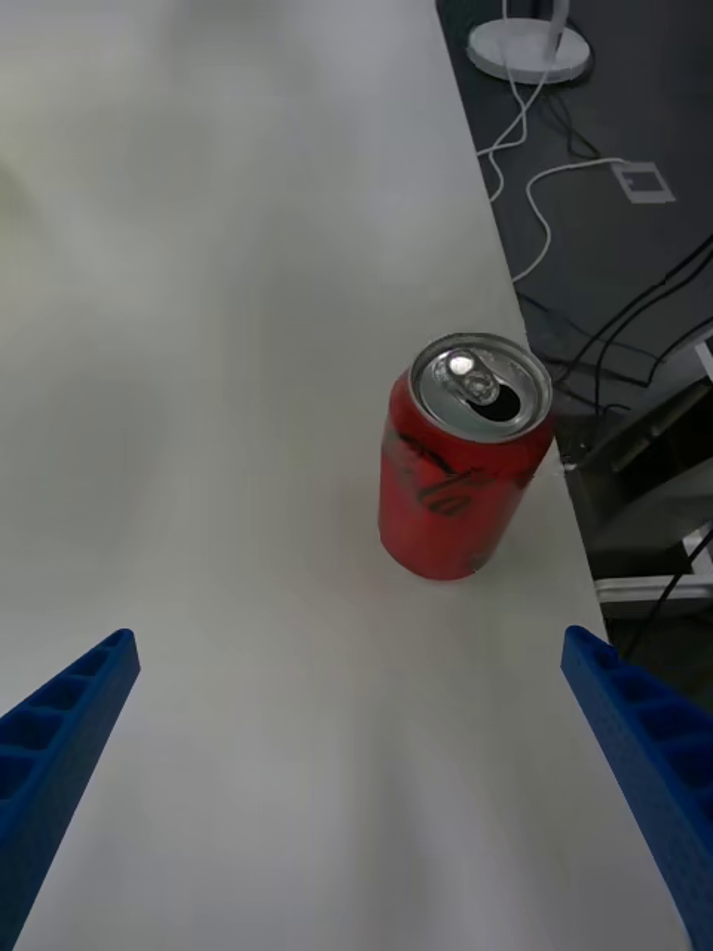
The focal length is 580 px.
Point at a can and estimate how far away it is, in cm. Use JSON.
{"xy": [459, 443], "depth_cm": 21.1}
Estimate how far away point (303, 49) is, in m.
0.64
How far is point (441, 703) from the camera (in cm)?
27.6
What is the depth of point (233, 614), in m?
0.30
